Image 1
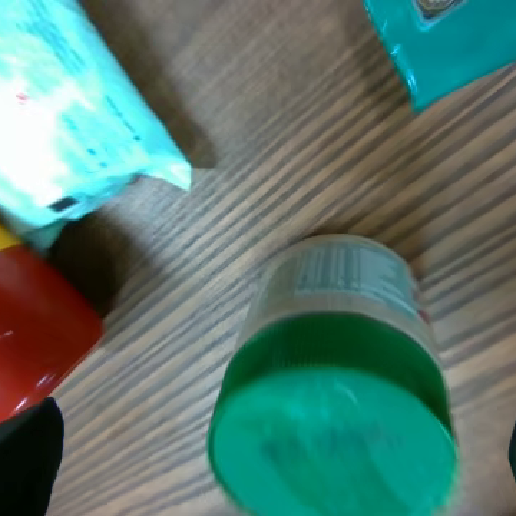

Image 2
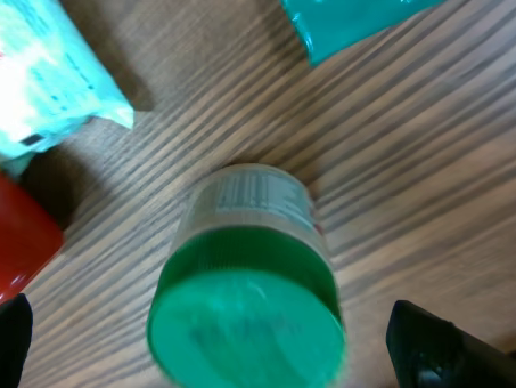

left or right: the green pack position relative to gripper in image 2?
right
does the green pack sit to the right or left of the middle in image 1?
right
